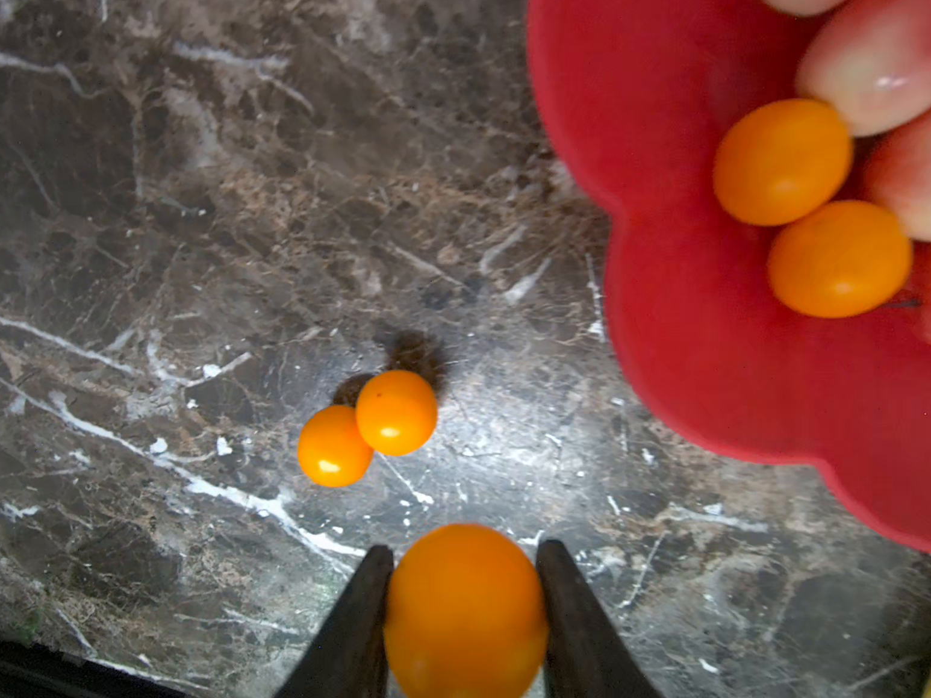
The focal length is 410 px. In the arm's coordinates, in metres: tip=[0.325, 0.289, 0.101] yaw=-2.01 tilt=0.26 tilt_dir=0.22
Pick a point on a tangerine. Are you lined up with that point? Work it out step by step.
Tangerine: at (464, 608)
Where the gripper would land: (468, 566)
Gap right in the image ≈ 0.002 m
Gap up in the image ≈ 0.010 m (as if seen from straight overhead; perspective puts the point's pixel below the landing spot)
Image right, in the arm's axes = (cos(yaw), sin(yaw)) = (cos(-2.01), sin(-2.01)) = (-0.425, -0.905)
Image up, in the arm's axes = (-sin(yaw), cos(yaw)) = (0.905, -0.425)
Move = gap right × image right + gap up × image up = 0.002 × (-0.425, -0.905) + 0.010 × (0.905, -0.425) = (0.008, -0.006) m
New position = tip + move = (0.325, 0.289) + (0.008, -0.006) = (0.333, 0.283) m
Length of the move = √(0.008² + (-0.006)²) = 0.010 m
Lined up (within 0.02 m)? 0.010 < 0.02, so yes
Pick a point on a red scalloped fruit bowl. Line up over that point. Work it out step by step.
Red scalloped fruit bowl: at (704, 350)
Where the gripper would land: (468, 566)
Gap right in the image ≈ 0.064 m
Gap up in the image ≈ 0.038 m
Image right, in the arm's axes = (cos(yaw), sin(yaw)) = (cos(-2.01), sin(-2.01)) = (-0.425, -0.905)
Image up, in the arm's axes = (-sin(yaw), cos(yaw)) = (0.905, -0.425)
Move = gap right × image right + gap up × image up = 0.064 × (-0.425, -0.905) + 0.038 × (0.905, -0.425) = (0.007, -0.074) m
New position = tip + move = (0.325, 0.289) + (0.007, -0.074) = (0.332, 0.215) m
Length of the move = √(0.007² + (-0.074)²) = 0.074 m
Lined up before moving (within 0.02 m)? 0.074 ≥ 0.02, so no
